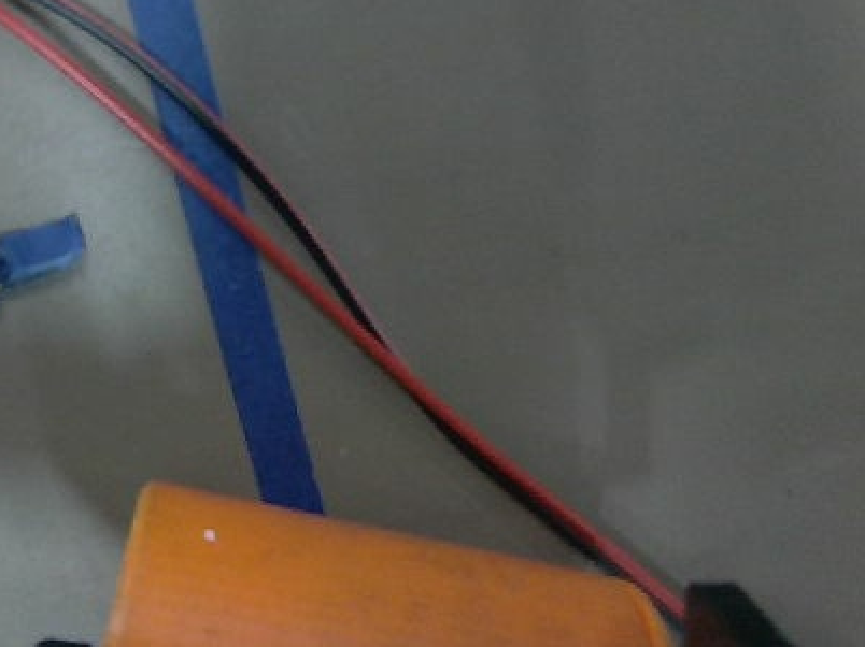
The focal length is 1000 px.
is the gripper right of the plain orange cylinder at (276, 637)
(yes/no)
yes
